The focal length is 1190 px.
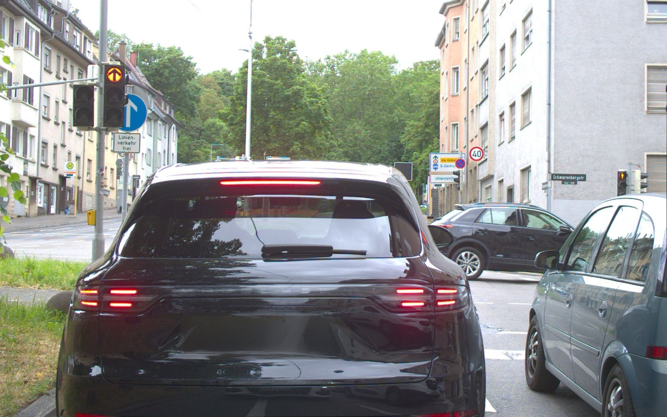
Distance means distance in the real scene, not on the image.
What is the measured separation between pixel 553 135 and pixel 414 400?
34076 mm

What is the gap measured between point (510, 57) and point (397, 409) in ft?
149

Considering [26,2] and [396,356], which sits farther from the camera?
[26,2]

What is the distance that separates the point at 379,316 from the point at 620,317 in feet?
8.35

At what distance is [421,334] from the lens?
16.4ft

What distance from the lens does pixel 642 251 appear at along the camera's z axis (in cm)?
691

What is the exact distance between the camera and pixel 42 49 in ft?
227

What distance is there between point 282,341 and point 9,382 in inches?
166

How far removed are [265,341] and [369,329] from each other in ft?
1.64

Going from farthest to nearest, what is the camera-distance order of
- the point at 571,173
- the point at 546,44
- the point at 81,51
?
the point at 81,51, the point at 546,44, the point at 571,173

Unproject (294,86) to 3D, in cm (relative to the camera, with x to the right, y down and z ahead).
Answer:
(-190, -605, 6138)

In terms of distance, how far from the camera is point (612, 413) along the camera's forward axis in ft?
23.5

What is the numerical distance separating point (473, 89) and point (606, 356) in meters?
57.8

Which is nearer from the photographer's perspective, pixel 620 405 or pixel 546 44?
pixel 620 405

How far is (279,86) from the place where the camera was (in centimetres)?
6098

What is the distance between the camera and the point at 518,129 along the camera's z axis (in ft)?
152

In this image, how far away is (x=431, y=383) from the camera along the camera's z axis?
4864 millimetres

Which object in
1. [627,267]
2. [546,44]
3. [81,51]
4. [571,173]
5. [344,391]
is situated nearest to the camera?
[344,391]

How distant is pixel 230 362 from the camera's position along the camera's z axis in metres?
4.91

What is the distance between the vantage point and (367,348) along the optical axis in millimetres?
5084

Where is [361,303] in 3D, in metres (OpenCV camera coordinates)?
(0.12, 0.40, 4.85)

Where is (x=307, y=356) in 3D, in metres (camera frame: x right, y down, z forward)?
(-0.09, 0.62, 4.85)

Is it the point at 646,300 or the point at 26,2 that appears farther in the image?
the point at 26,2
